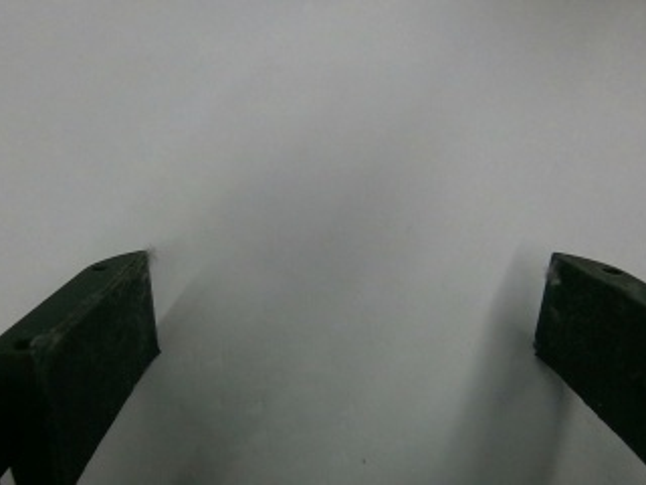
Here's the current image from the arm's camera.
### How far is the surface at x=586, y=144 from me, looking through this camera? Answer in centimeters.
Somewhere near 12.4cm.

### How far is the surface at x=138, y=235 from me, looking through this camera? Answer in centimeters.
Somewhere near 10.9cm.

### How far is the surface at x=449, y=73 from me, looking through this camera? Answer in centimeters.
Somewhere near 13.2cm.

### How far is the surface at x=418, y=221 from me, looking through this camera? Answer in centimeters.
Somewhere near 11.3cm.

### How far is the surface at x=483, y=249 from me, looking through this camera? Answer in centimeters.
Somewhere near 11.0cm.

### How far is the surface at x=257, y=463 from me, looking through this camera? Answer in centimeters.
Somewhere near 9.0cm.

